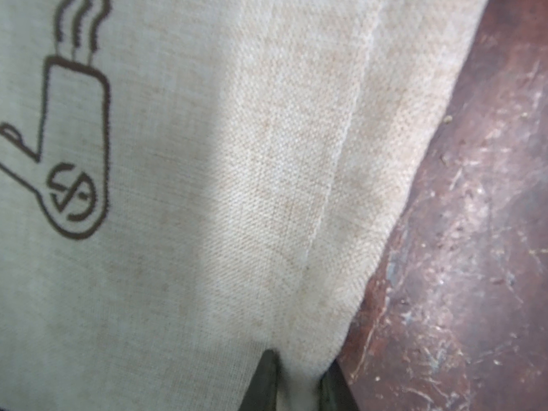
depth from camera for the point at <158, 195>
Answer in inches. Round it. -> The camera is 4 inches from the point at <158, 195>.
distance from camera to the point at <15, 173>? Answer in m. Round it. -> Maybe 0.10 metres.
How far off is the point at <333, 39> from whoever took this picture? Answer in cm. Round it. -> The camera is 7 centimetres from the point at <333, 39>.
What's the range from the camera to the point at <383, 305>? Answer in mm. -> 89 millimetres or so.
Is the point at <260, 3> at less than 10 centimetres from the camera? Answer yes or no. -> Yes.
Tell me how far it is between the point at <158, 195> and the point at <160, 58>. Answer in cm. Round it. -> ~4 centimetres
